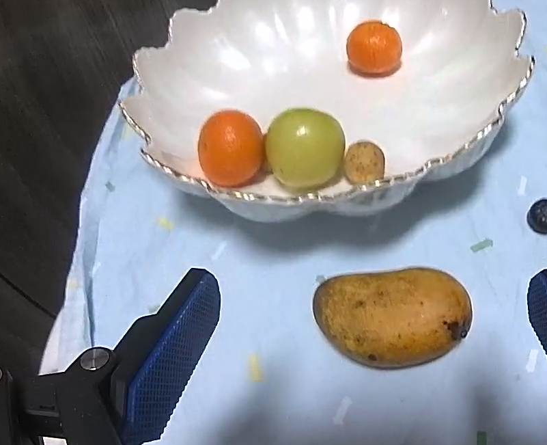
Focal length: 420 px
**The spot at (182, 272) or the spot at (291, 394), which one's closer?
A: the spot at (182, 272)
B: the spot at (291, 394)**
B: the spot at (291, 394)

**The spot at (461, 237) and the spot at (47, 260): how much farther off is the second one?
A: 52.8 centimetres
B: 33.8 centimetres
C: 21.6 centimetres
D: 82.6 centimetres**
B: 33.8 centimetres

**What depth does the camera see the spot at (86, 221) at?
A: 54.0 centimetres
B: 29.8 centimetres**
B: 29.8 centimetres

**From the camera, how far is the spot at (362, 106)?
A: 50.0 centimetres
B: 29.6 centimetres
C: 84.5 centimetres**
B: 29.6 centimetres

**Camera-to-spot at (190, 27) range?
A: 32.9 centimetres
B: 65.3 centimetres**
A: 32.9 centimetres

